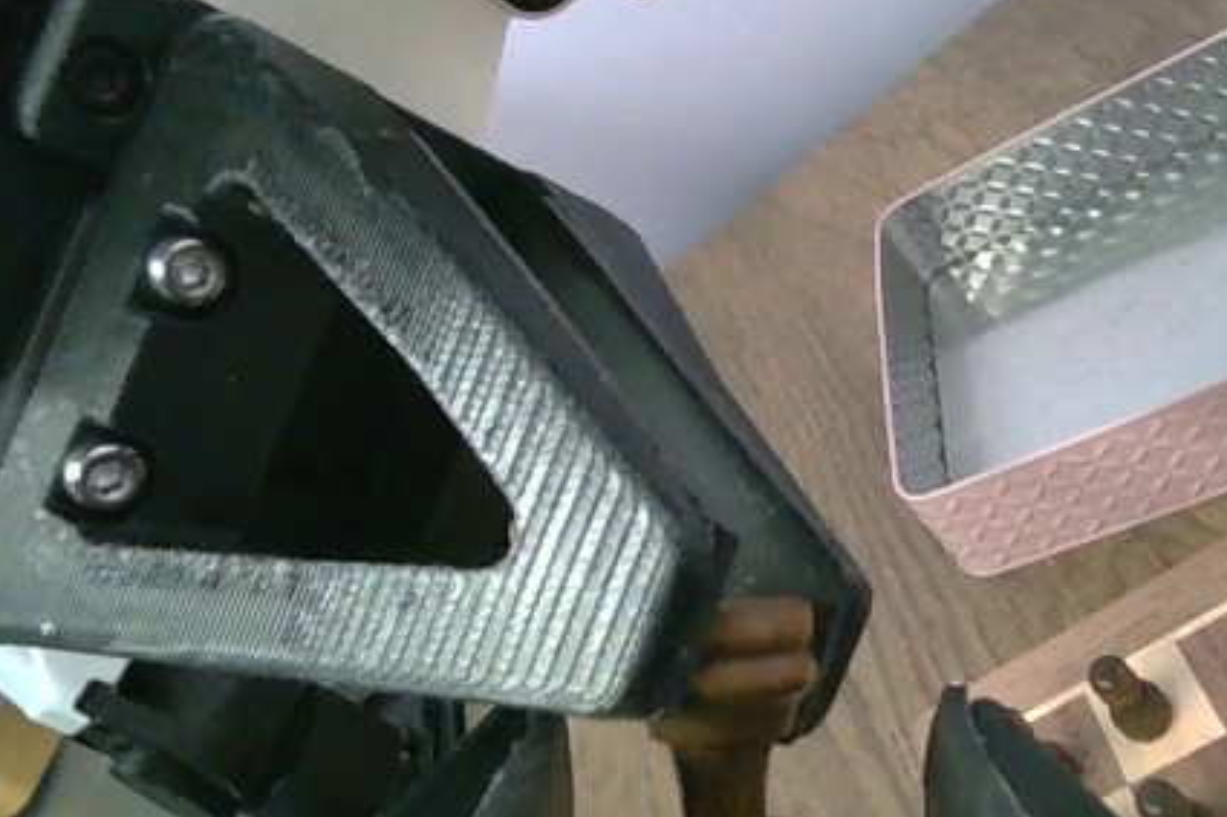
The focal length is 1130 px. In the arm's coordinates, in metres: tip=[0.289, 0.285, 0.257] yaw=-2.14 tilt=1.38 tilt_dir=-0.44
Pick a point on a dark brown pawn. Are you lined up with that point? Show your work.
Dark brown pawn: at (1133, 702)
Spot straight below the gripper: (746, 764)
Error right in the image ≈ -0.010 m (as if seen from straight overhead; perspective puts the point's pixel right of the landing spot)
Error up in the image ≈ 0.123 m
Image right, in the arm's axes = (cos(yaw), sin(yaw)) = (cos(-2.14), sin(-2.14)) = (-0.539, -0.842)
Image up, in the arm's axes = (-sin(yaw), cos(yaw)) = (0.842, -0.539)
Move = error right · image right + error up · image up = -0.010 · (-0.539, -0.842) + 0.123 · (0.842, -0.539) = (0.109, -0.058) m
New position = tip + move = (0.289, 0.285) + (0.109, -0.058) = (0.398, 0.227) m
Distance to move = √(0.109² + (-0.058)²) = 0.123 m
Lined up (within 0.02 m)? 0.123 ≥ 0.02, so no
